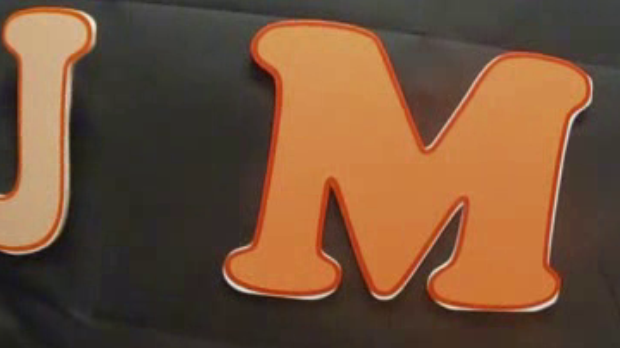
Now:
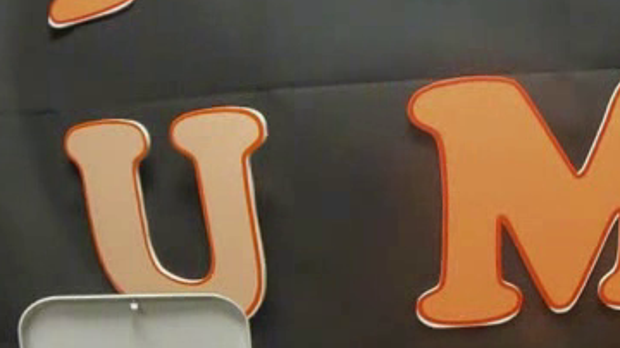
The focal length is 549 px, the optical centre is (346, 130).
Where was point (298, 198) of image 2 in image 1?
[118, 121]
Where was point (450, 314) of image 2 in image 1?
[259, 279]
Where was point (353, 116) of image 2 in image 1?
[198, 43]
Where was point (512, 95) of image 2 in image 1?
[369, 50]
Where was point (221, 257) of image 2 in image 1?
[27, 172]
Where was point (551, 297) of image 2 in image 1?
[374, 280]
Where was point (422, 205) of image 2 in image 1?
[244, 153]
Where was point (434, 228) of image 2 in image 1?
[256, 179]
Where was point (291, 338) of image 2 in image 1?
[88, 277]
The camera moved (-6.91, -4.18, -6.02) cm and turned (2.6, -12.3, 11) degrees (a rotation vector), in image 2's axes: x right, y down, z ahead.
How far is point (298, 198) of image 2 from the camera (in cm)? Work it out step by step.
Match in image 1: (118, 121)
Lens distortion: too large to triangulate
Depth by eye ≈ 72.6 cm
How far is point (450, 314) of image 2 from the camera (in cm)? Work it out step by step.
Match in image 1: (259, 279)
Lens distortion: too large to triangulate
Depth by eye ≈ 66.0 cm
